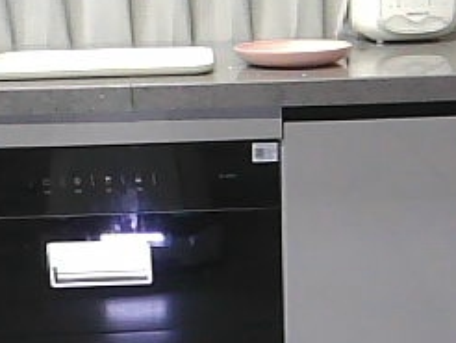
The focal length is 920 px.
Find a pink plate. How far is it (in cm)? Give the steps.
Location: (306, 52)
Edge pixels: (238, 53), (347, 53)
Size in pixels = 347 - 238 = 109 px
True size ~ 17.8 cm
Distance = focal length * true size / size in pixels = 920 * 17.8 / 109 = 150.2 cm
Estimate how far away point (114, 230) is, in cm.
145.8
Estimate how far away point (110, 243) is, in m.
1.466
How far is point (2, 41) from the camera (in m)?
1.938
